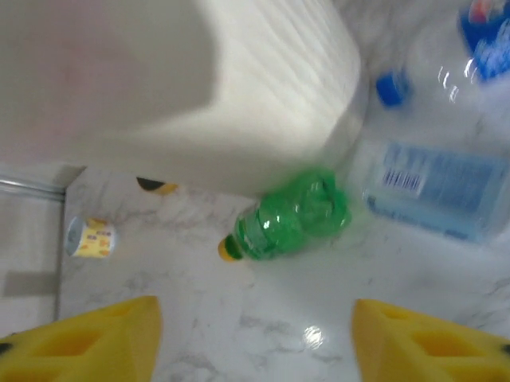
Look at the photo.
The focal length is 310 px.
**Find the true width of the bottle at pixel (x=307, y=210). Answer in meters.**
Approximately 0.058 m

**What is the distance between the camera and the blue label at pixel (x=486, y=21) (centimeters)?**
Approximately 20.6 cm

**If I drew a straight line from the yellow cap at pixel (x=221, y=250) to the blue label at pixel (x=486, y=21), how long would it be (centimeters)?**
Approximately 30.1 cm

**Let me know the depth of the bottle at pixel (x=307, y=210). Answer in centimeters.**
Approximately 26.9 cm

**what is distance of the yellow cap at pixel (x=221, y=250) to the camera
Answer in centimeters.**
Approximately 35.6 cm

